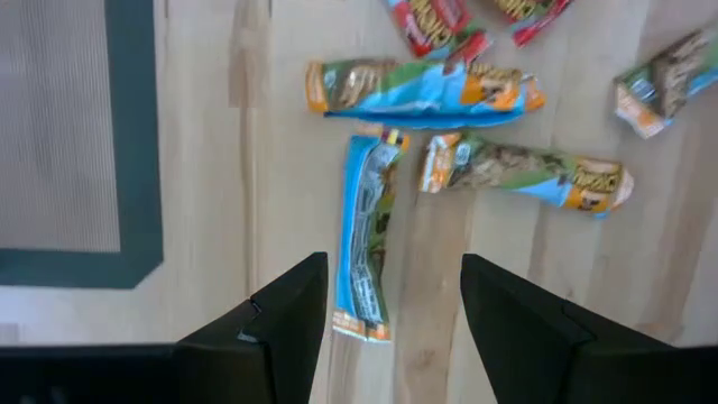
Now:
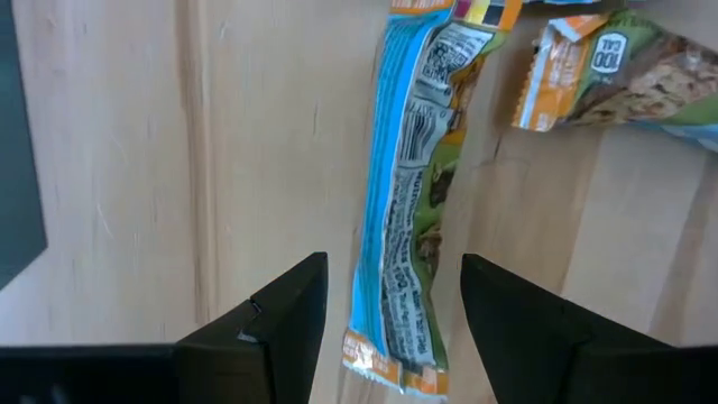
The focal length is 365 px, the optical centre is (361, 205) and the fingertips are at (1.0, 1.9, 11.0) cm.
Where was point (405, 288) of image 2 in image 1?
[363, 278]
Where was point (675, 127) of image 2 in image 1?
[506, 189]
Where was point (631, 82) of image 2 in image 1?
[474, 168]
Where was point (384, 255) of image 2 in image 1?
[350, 260]
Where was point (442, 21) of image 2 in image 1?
[375, 144]
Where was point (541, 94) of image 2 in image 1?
[432, 174]
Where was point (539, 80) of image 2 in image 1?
[430, 167]
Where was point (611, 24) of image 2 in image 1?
[463, 139]
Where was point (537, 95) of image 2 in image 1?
[430, 175]
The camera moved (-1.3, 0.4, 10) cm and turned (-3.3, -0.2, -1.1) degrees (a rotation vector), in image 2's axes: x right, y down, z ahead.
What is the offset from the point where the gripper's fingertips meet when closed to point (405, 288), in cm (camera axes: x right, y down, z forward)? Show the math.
In image 1: (363, 278)
Lens distortion: small
Corrected for the turn = (363, 278) rotated by (3.3, 0.2, 1.1) degrees = (363, 256)
Parallax in x = 363 - 405 = -42 px
Pixels from centre = 363 - 361 = 2 px
Depth = (focal length * move right - pixels from centre * move ahead) / parallax = (365 * (-1.3) - 2 * 10) / (-42) = (-474.5 - 20) / (-42) = -494.5 / (-42) = 11.8 cm
Right of the camera = (x - centre x) * depth / focal length = (405 - 361) * 11.8 / 365 = 1.4 cm
Down from the camera = (y - centre y) * depth / focal length = (288 - 205) * 11.8 / 365 = 2.7 cm
Offset = (right, down, depth) - fingertips = (1.4, 2.7, 11.8) - (1.0, 1.9, 11.0) = (0.4, 0.8, 0.8) cm
Between the fingers? maybe
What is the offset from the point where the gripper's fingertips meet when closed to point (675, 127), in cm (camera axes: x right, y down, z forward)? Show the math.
In image 1: (506, 189)
Lens distortion: small
Corrected for the turn = (506, 189) rotated by (3.3, 0.2, 1.1) degrees = (509, 171)
Parallax in x = 509 - 675 = -166 px
Pixels from centre = 509 - 361 = 148 px
Depth = (focal length * move right - pixels from centre * move ahead) / parallax = (365 * (-1.3) - 148 * 10) / (-166) = (-474.5 - 1480) / (-166) = -1954.5 / (-166) = 11.8 cm
Right of the camera = (x - centre x) * depth / focal length = (675 - 361) * 11.8 / 365 = 10.2 cm
Down from the camera = (y - centre y) * depth / focal length = (127 - 205) * 11.8 / 365 = -2.5 cm
Offset = (right, down, depth) - fingertips = (10.2, -2.5, 11.8) - (1.0, 1.9, 11.0) = (9.2, -4.4, 0.8) cm
Between the fingers? no
